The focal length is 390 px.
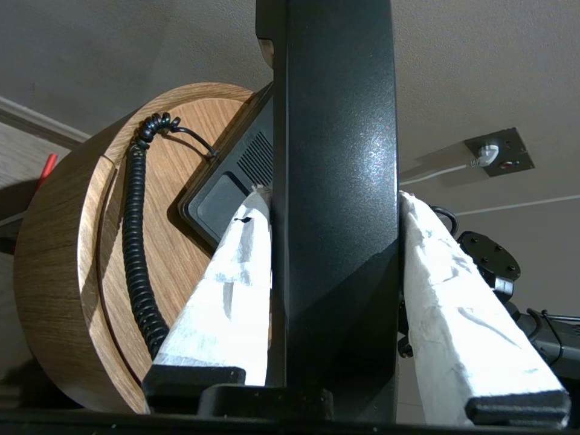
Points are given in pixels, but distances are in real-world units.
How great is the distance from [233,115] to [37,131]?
1.810 feet

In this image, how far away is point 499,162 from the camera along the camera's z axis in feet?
2.582

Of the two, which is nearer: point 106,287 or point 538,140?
point 106,287

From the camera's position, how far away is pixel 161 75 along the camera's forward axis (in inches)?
23.03

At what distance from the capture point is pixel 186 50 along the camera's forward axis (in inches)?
20.96

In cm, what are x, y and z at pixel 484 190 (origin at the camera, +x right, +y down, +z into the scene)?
(44.5, -6.1, 90.2)

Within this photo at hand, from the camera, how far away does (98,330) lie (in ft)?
1.034

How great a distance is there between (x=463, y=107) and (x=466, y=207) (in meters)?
0.422

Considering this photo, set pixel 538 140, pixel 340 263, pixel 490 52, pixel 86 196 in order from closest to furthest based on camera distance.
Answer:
pixel 340 263 → pixel 86 196 → pixel 490 52 → pixel 538 140

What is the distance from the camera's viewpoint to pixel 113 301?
13.05 inches

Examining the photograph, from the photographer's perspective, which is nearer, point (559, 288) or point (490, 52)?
point (490, 52)

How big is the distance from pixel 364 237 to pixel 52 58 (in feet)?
2.048

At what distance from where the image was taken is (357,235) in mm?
102

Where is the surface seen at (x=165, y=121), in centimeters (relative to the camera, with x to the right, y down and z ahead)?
(-11.7, -9.1, 37.9)

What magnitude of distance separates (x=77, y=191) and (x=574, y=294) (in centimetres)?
88.6

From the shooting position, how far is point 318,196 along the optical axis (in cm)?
10.2

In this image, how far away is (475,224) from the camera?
3.211ft

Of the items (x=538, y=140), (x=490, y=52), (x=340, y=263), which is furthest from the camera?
(x=538, y=140)

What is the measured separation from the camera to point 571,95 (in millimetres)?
589

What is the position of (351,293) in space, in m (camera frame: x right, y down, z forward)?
(0.016, 0.019, 0.100)

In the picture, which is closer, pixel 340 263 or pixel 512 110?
pixel 340 263

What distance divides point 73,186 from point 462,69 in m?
0.513

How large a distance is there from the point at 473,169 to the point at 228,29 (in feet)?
1.893
